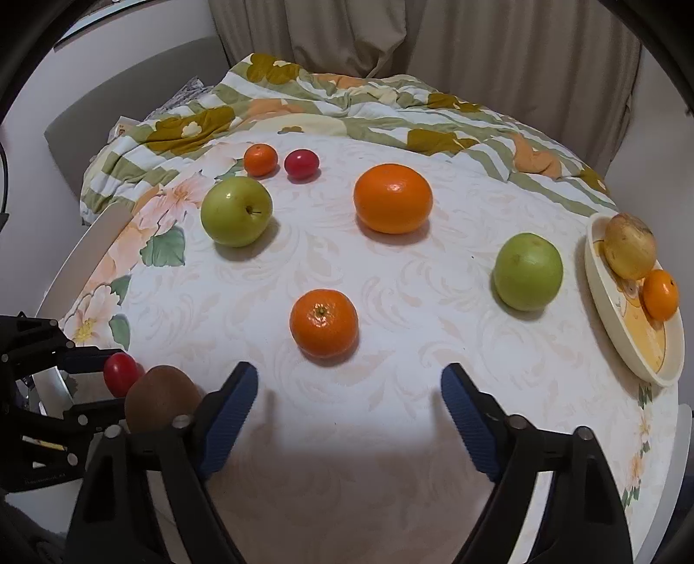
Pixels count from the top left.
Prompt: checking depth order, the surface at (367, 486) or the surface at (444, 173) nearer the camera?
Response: The surface at (367, 486)

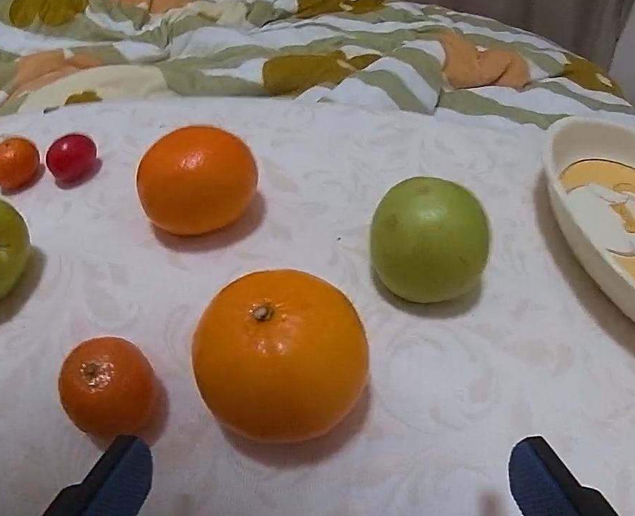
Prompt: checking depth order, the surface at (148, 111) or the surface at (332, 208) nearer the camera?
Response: The surface at (332, 208)

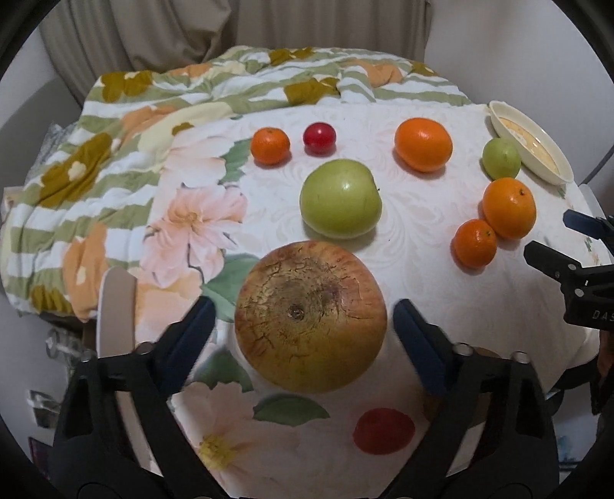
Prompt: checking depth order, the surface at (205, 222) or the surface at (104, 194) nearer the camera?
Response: The surface at (205, 222)

